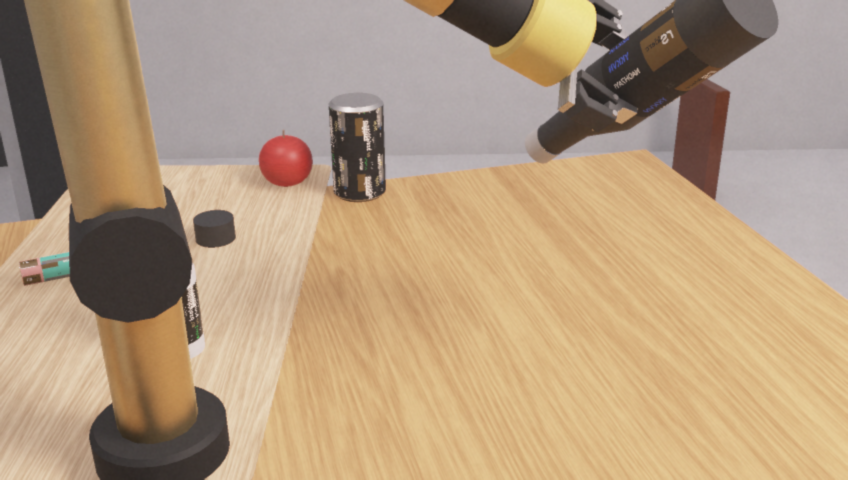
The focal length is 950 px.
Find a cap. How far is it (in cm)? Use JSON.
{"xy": [214, 228], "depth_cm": 104.7}
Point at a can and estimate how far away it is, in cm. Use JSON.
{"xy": [357, 146], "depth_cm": 113.0}
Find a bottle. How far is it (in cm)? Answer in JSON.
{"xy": [664, 63], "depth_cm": 67.4}
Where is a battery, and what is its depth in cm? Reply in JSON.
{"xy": [44, 268], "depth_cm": 97.7}
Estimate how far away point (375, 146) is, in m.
1.140
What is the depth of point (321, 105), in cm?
348.1
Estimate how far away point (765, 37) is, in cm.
64.0
